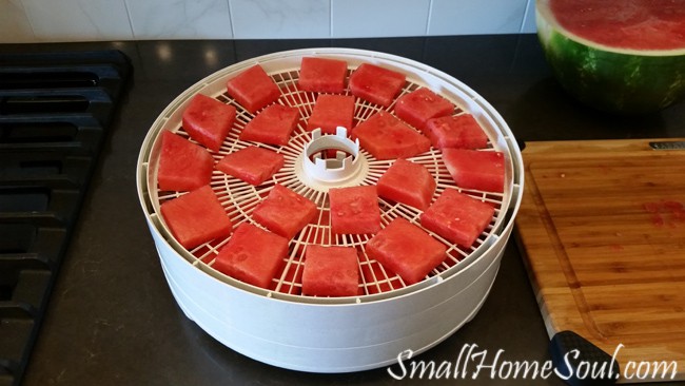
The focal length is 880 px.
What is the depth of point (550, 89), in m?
1.14
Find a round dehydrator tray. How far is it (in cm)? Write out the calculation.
Location: (380, 289)
Edges: (153, 235), (507, 238)
Apparent size = √((507 − 153)² + (238 − 235)²) = 354 px
True size ≈ 31.9 cm
Depth = focal length × true size ÷ apparent size = 880 × 31.9 ÷ 354 = 79.3 cm
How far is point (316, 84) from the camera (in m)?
0.97
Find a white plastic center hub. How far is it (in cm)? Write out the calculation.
Location: (331, 160)
Edges: (298, 162), (365, 158)
Apparent size = √((365 − 298)² + (162 − 158)²) = 67 px
True size ≈ 6.7 cm
Depth = focal length × true size ÷ apparent size = 880 × 6.7 ÷ 67 = 88.0 cm
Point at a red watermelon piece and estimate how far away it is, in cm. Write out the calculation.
Location: (406, 250)
Edges: (371, 238), (441, 262)
Apparent size = √((441 − 371)² + (262 − 238)²) = 74 px
True size ≈ 6.6 cm
Depth = focal length × true size ÷ apparent size = 880 × 6.6 ÷ 74 = 78.5 cm
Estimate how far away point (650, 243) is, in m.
0.92
